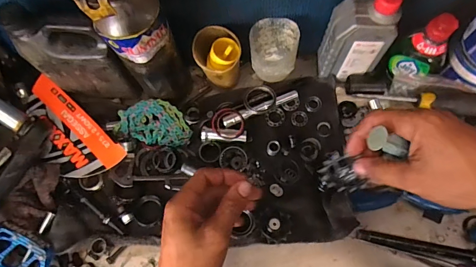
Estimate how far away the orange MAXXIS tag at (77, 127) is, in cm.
55.1
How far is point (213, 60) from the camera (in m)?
0.512
